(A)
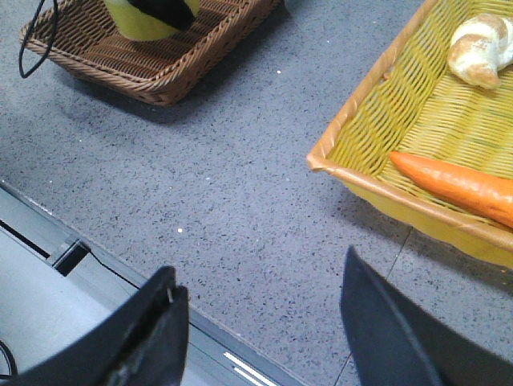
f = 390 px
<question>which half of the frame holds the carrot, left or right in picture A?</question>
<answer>right</answer>
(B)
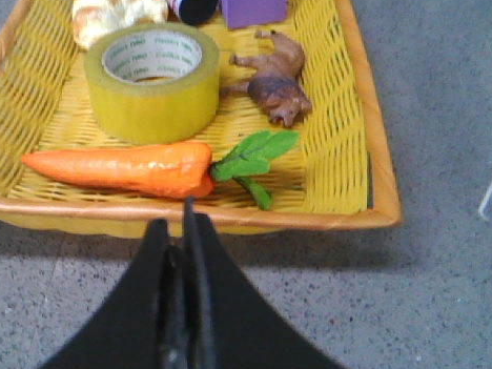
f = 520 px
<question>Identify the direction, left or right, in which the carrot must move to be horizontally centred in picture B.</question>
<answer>right</answer>
